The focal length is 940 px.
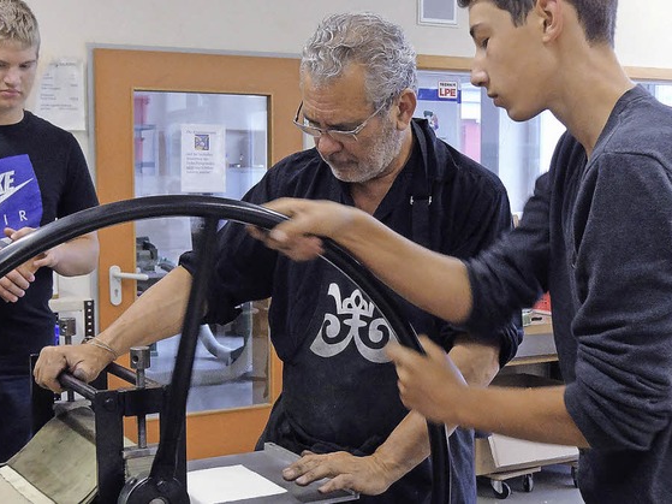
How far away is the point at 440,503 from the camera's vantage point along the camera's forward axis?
119cm

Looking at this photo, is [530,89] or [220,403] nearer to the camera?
[530,89]

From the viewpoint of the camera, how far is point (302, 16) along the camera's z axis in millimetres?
3857

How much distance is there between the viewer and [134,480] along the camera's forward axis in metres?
0.95

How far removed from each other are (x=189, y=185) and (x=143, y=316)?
7.41 ft

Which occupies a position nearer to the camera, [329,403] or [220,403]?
[329,403]

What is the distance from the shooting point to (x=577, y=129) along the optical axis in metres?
1.08

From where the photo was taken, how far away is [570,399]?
3.23ft

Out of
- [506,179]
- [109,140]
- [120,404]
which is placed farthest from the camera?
[506,179]

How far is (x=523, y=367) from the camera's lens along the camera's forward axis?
3.96 m

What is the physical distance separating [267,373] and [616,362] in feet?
9.93

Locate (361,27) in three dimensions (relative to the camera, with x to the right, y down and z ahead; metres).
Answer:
(0.04, -0.36, 1.50)

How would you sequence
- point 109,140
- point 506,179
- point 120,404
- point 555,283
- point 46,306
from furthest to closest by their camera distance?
point 506,179 > point 109,140 > point 46,306 > point 555,283 > point 120,404

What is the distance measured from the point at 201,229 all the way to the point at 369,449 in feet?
1.97

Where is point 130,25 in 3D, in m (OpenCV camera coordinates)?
(-0.77, -0.85, 3.54)

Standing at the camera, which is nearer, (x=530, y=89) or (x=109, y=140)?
(x=530, y=89)

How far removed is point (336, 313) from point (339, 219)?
0.42 m

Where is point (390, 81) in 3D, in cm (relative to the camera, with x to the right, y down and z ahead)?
(9, -27, 151)

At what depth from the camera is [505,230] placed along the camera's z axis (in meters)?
1.57

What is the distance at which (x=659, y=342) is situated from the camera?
0.93 metres

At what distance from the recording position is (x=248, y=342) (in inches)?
154

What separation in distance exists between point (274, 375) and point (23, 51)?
2.12 meters

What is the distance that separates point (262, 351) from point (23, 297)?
1896mm
